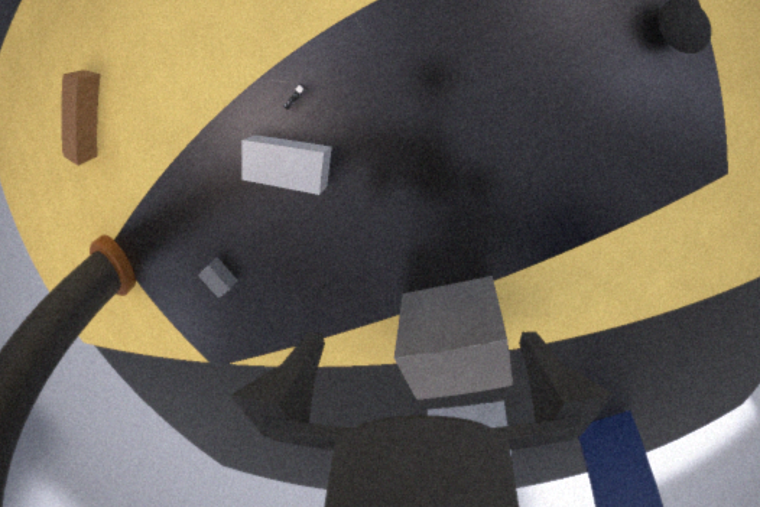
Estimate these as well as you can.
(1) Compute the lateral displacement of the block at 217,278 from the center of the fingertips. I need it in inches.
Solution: left by 7.8 inches
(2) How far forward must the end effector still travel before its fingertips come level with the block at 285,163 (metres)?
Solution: about 0.089 metres
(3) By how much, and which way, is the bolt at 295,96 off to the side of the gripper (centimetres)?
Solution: left by 8.7 centimetres
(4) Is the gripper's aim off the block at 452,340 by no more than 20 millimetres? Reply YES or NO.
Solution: NO
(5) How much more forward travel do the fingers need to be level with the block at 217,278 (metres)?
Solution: about 0.095 metres
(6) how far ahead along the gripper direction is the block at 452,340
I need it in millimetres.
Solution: about 39 millimetres
